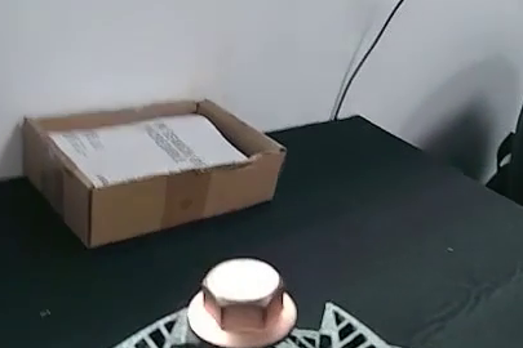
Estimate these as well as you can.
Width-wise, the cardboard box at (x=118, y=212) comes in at 19.9 centimetres.
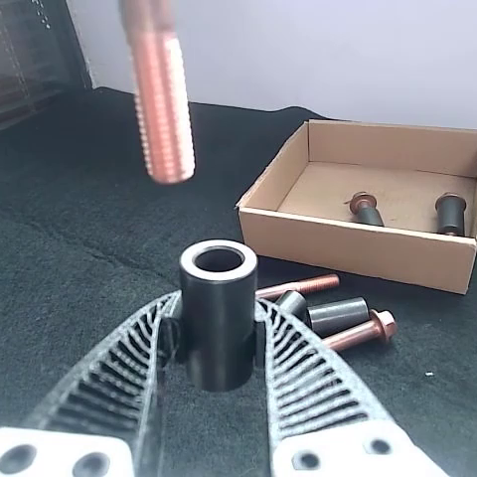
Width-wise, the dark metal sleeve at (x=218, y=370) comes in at 1.9 centimetres.
